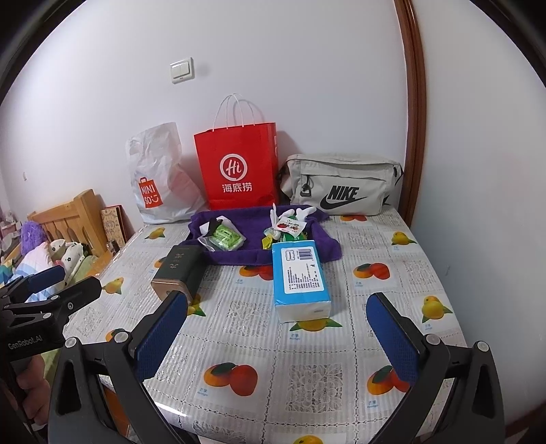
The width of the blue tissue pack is 0.085 meters.
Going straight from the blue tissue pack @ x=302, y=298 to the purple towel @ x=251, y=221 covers 0.356 meters.
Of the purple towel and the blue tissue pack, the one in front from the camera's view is the blue tissue pack.
